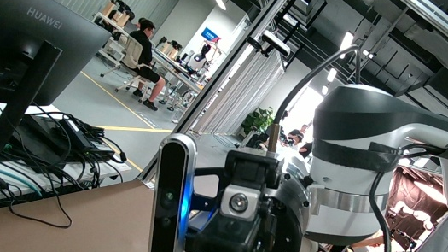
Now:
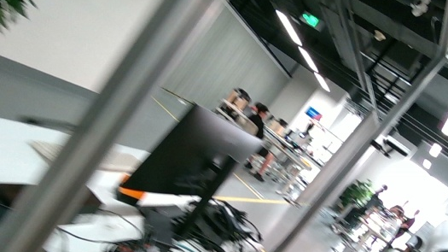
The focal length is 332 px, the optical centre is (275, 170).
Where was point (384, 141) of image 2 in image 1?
[261, 37]
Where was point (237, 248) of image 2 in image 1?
[89, 169]
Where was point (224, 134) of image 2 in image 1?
[30, 7]
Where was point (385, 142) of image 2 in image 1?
[262, 38]
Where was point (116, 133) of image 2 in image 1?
out of view
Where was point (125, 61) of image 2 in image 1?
out of view
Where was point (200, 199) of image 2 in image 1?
[9, 103]
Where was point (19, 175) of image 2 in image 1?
out of view
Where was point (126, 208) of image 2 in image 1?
out of view
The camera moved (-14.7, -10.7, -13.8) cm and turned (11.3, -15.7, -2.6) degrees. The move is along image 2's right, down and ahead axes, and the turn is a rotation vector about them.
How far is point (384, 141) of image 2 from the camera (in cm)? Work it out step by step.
Match in image 1: (261, 37)
Lens distortion: small
Without the rotation = (261, 37) rotated by (-11.3, 15.7, 2.6) degrees = (356, 108)
Parallax in y = 108 - 141 = -33 px
Pixels from centre = 108 - 170 = -62 px
Depth = (focal length * move down - pixels from centre * move ahead) / parallax = (332 * (-10.7) - (-62) * (-13.8)) / (-33) = (-3552.4 - 855.6) / (-33) = -4408 / (-33) = 133.6 cm
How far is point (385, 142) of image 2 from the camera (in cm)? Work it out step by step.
Match in image 1: (262, 38)
Lens distortion: small
Without the rotation = (262, 38) rotated by (-11.3, 15.7, 2.6) degrees = (357, 108)
Parallax in y = 108 - 142 = -34 px
Pixels from centre = 108 - 170 = -62 px
Depth = (focal length * move down - pixels from centre * move ahead) / parallax = (332 * (-10.7) - (-62) * (-13.8)) / (-34) = (-3552.4 - 855.6) / (-34) = -4408 / (-34) = 129.6 cm
